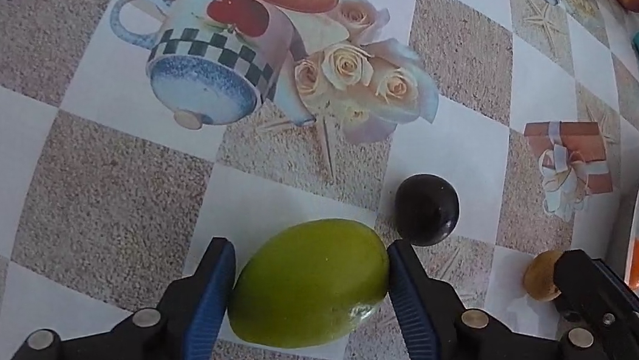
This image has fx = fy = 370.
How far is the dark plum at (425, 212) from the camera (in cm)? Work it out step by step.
Physical span: about 2.8 cm
Endpoints: (421, 247), (431, 174)
Span in the image = sqrt((431 - 421)^2 + (247 - 174)^2) = 74 px
Depth = focal length * physical span / span in the image = 370 * 2.8 / 74 = 14.0 cm
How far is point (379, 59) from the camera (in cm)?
16.0
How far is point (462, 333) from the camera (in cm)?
7.2
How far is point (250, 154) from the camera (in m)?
0.137
